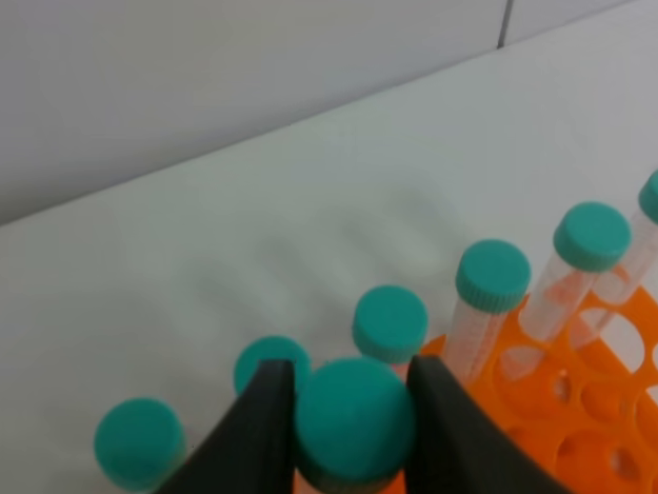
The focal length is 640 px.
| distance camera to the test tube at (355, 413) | 10.3cm. |
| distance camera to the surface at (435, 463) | 9.7cm. |
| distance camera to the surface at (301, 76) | 37.4cm. |
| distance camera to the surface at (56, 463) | 26.2cm. |
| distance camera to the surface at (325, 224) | 33.5cm. |
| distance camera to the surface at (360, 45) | 37.8cm. |
